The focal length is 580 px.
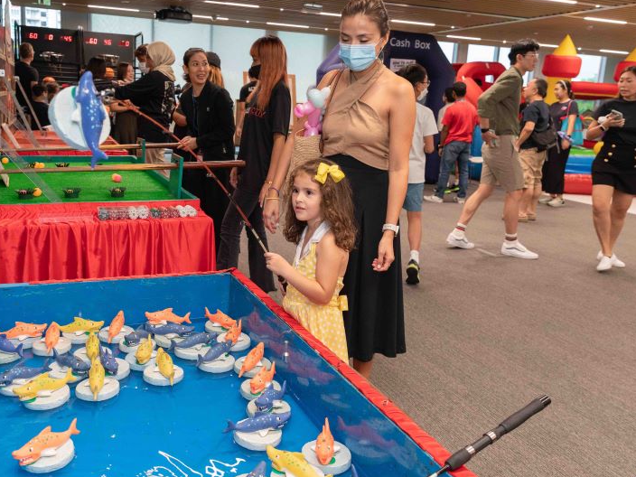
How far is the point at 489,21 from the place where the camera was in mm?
12694

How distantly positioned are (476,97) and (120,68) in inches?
223

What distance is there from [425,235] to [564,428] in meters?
3.20

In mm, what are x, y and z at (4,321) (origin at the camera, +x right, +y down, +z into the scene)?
(-936, 248, 1669)

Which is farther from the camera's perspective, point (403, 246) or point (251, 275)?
point (403, 246)

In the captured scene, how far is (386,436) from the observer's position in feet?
3.68

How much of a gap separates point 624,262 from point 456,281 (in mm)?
1760

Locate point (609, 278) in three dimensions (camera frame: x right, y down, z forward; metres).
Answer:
(2.11, 0.29, 4.43)

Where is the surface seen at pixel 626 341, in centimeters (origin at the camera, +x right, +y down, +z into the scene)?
(164, 54, 327)

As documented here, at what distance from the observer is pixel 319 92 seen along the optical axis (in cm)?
189

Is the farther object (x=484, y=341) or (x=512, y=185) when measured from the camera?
(x=512, y=185)

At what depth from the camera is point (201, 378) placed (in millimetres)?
1494

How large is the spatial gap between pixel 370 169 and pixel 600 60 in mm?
22645

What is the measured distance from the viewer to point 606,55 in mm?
20173

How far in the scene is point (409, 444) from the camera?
3.47ft

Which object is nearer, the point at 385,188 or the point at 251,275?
the point at 385,188

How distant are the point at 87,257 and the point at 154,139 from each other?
2.28m

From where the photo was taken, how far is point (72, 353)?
1.50 m

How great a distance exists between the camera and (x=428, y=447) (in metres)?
1.03

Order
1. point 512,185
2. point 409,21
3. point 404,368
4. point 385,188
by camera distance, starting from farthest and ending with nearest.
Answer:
1. point 409,21
2. point 512,185
3. point 404,368
4. point 385,188

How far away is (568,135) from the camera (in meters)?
7.29

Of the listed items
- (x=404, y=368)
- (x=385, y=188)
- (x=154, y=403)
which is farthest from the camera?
(x=404, y=368)

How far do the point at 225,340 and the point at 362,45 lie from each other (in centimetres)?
96
